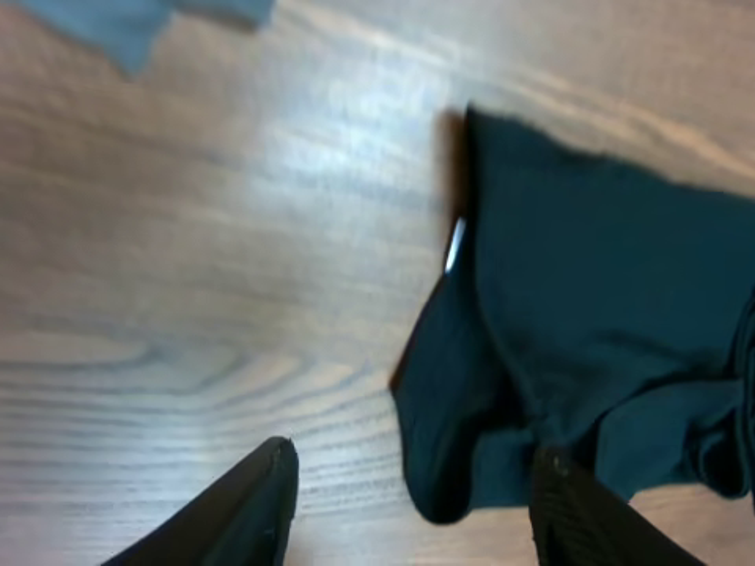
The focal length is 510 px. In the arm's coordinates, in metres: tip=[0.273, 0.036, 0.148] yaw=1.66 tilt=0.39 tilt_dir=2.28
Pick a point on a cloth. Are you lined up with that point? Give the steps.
Cloth: pixel (669, 324)
Spot straight below the gripper: (308, 278)
Error right in the image ≈ 0.218 m
Error up in the image ≈ -0.041 m
Image right, in the arm's axes = (cos(yaw), sin(yaw)) = (cos(1.66), sin(1.66)) = (-0.089, 0.996)
Image up, in the arm's axes = (-sin(yaw), cos(yaw)) = (-0.996, -0.089)
Move = error right × image right + error up × image up = 0.218 × (-0.089, 0.996) + (-0.041) × (-0.996, -0.089) = (0.021, 0.221) m
Target = tip + move = (0.273, 0.036) + (0.021, 0.221) = (0.294, 0.257) m
Length of the move = √(0.021² + 0.221²) = 0.222 m
Lined up (within 0.02 m)? 0.222 ≥ 0.02, so no
